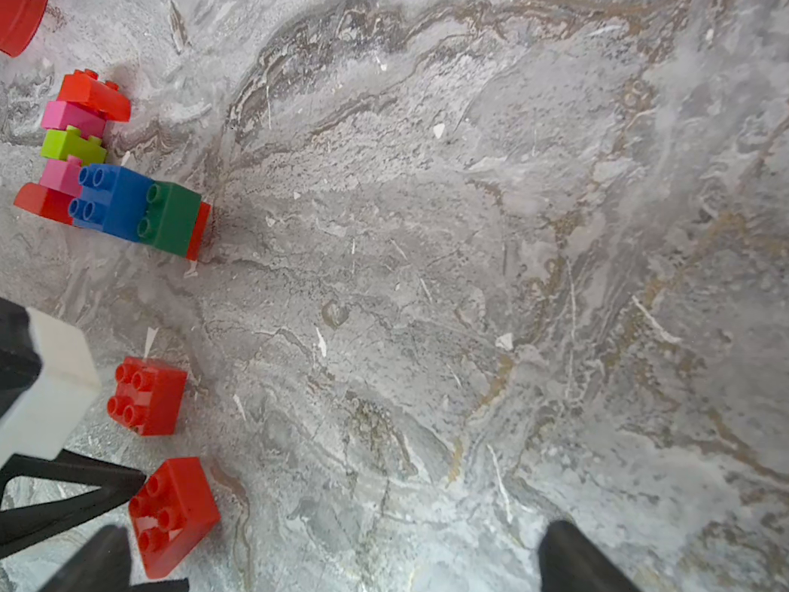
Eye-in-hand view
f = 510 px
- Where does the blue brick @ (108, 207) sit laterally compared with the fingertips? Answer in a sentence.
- Compared with the fingertips, the blue brick @ (108, 207) sits off to the side by 11.6 centimetres left.
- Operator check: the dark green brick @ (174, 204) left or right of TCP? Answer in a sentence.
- Aligning the TCP with the dark green brick @ (174, 204) requires a shift to the left.
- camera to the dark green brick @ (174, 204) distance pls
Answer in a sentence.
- Relative to the camera, the dark green brick @ (174, 204) sits at a depth of 25.8 centimetres.
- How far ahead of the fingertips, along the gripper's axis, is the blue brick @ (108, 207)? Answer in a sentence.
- The blue brick @ (108, 207) lies ahead of the gripper tips, along the gripper axis, by 17.1 centimetres.
